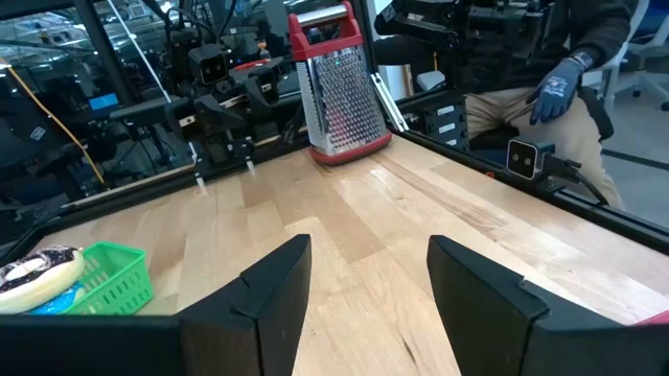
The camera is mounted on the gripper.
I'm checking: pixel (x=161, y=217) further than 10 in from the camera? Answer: Yes
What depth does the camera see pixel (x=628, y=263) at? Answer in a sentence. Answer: From where the picture was taken, pixel (x=628, y=263) is about 0.282 m away.
